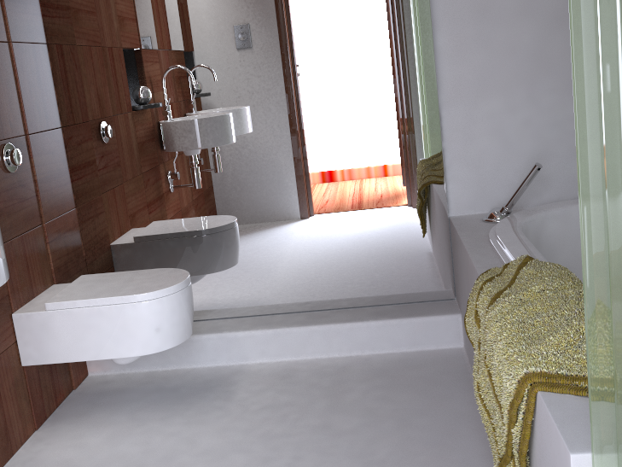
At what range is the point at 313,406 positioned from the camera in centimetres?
245

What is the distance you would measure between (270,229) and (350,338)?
1.69 feet

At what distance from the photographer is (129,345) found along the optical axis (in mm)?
2395

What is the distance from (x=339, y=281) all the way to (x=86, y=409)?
3.39 feet

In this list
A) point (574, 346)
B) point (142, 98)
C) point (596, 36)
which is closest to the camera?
point (596, 36)

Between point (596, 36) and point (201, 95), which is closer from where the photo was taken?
point (596, 36)

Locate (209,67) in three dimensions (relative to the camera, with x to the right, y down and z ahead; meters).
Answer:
(-0.38, -0.62, 2.80)

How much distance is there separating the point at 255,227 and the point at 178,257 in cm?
33

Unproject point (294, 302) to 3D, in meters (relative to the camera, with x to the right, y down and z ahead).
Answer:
(-0.06, 0.27, 2.98)

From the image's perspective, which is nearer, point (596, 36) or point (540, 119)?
point (596, 36)

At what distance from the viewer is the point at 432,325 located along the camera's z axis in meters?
2.79

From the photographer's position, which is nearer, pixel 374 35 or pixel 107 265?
pixel 374 35

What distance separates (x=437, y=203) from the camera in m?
2.85

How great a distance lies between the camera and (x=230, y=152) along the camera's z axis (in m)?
2.86

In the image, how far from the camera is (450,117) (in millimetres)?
2795

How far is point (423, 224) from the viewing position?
2870 mm

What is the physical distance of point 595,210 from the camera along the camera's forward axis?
1052mm

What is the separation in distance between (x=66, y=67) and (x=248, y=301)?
1140 millimetres

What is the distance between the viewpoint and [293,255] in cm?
294

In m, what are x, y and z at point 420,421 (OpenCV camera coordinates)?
(0.32, 0.56, 2.28)

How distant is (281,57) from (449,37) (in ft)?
2.01

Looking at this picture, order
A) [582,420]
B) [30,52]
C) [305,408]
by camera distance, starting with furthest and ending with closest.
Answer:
[30,52], [305,408], [582,420]

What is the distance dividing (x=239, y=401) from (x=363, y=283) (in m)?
0.70
